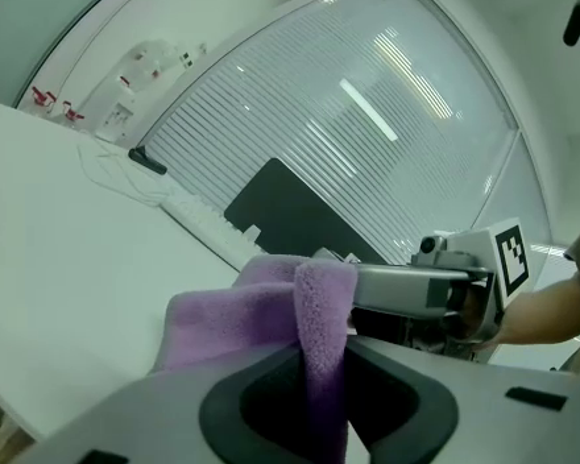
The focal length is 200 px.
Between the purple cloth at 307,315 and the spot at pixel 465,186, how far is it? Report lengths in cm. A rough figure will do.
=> 108
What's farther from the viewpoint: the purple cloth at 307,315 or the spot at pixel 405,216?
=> spot at pixel 405,216
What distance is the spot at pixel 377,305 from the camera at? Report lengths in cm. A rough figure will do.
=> 10
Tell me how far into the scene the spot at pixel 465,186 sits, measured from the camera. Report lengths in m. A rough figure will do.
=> 0.73
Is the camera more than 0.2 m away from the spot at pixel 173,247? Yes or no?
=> yes
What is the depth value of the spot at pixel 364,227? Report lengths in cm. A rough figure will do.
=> 70
